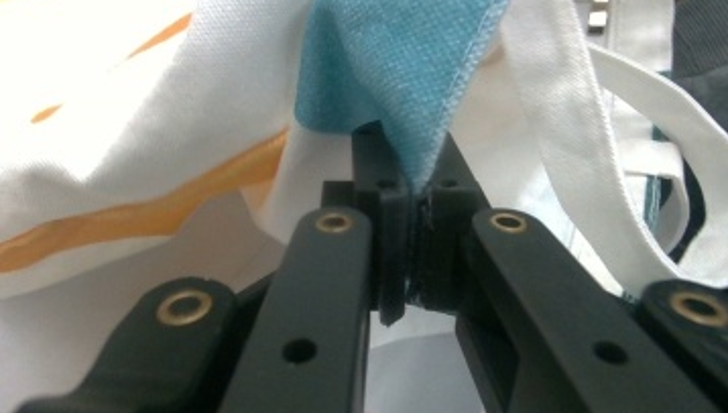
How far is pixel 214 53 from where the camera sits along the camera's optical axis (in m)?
0.12

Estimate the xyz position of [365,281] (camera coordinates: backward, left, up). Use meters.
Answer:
(-0.069, 0.000, -0.012)

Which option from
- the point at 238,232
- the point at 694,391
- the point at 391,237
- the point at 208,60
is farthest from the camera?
the point at 238,232

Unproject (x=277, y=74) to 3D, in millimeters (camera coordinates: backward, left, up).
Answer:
(-137, 27, 41)

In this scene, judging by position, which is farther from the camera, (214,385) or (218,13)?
(218,13)

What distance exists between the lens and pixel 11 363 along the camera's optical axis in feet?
0.67

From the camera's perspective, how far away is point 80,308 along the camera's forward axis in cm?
22.7

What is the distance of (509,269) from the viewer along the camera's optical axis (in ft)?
0.23

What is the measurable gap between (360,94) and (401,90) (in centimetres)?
2.3

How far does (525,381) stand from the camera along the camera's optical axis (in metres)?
0.06

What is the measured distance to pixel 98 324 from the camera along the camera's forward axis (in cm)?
22.5

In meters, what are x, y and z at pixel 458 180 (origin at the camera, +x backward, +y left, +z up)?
(-0.093, -0.020, 0.006)

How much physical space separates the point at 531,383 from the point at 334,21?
0.09 meters

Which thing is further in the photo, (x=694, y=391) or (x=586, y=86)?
(x=586, y=86)

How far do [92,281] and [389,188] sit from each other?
0.21m

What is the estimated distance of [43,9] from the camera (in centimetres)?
36.0

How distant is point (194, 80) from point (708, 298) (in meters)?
0.12

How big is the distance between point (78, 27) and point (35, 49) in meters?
0.04

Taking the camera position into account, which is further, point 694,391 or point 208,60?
point 208,60

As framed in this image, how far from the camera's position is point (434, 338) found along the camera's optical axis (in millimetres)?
261

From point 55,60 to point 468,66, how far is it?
0.36 m

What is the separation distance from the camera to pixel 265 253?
0.901 feet

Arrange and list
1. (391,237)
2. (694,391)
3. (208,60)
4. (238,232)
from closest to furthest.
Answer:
(694,391), (391,237), (208,60), (238,232)
